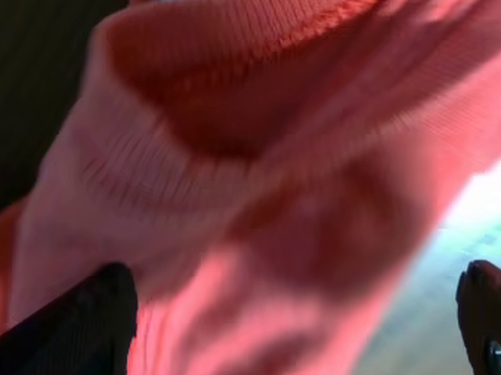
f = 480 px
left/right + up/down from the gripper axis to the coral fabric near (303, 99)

It's 2 millimeters to the right and 20 millimeters up in the gripper's frame.

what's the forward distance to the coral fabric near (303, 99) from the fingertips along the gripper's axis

45 millimeters more.

